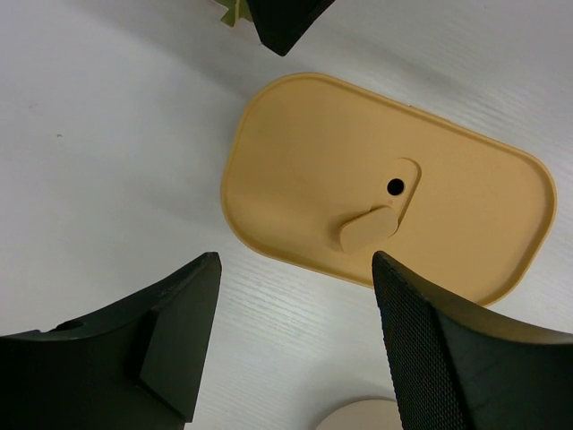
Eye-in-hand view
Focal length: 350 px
I need the distance between the fingertips and the lid seen at (343, 174).
[a] 6.8 cm
[b] 4.4 cm
[a]
